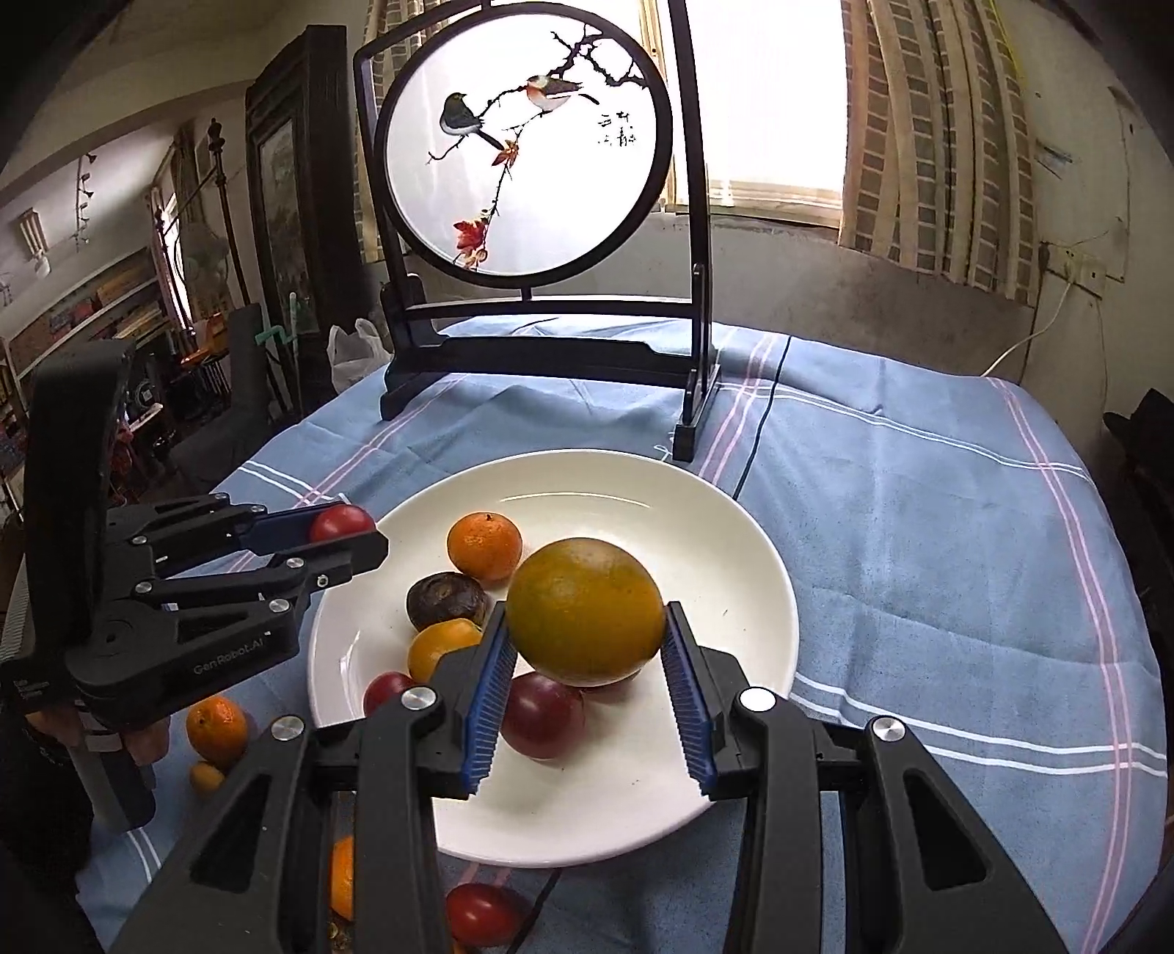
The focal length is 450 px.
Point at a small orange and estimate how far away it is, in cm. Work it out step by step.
Pixel: (483, 541)
Endpoints: (469, 575), (501, 514)
Apparent size = √((501 - 469)² + (575 - 514)²) = 69 px
True size ≈ 3.9 cm
Depth = focal length × true size / apparent size = 450 × 3.9 / 69 = 25.4 cm
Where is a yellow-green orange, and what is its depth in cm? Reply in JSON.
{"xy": [585, 610], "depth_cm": 10.0}
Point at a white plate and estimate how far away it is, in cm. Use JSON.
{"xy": [625, 789], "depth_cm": 16.0}
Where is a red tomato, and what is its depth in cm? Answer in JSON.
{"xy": [344, 518], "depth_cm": 17.9}
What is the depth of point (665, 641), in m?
0.109
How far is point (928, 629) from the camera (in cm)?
20.3
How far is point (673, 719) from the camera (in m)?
0.186
